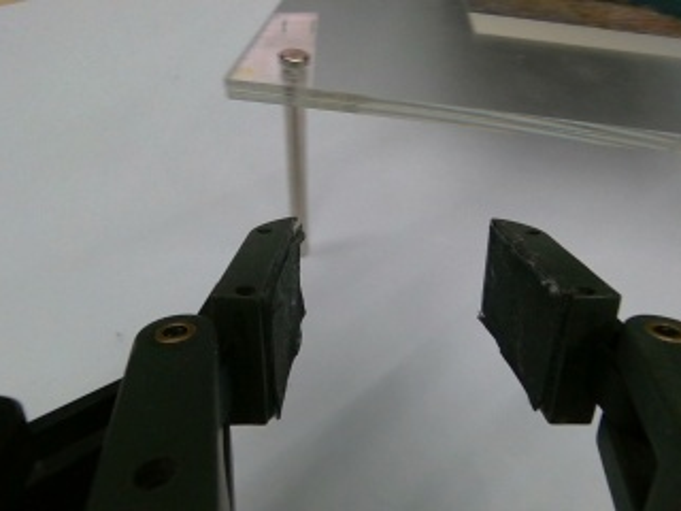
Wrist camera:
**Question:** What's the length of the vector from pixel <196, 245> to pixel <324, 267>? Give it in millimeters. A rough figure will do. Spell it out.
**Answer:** forty-seven millimetres

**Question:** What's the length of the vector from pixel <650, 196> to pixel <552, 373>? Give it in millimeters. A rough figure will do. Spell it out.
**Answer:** one hundred sixty-two millimetres

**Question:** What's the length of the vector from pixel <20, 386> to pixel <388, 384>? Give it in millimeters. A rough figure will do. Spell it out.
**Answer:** one hundred seven millimetres

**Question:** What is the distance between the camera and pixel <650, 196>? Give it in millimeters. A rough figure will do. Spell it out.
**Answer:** one hundred ninety-seven millimetres

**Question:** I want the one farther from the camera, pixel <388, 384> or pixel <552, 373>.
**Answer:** pixel <388, 384>

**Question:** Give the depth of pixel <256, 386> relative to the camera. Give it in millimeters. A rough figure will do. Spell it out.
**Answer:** seventy-nine millimetres

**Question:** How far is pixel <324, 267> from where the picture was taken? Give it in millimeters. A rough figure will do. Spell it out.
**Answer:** one hundred sixty-six millimetres

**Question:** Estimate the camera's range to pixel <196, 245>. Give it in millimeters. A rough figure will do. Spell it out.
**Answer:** one hundred sixty-nine millimetres

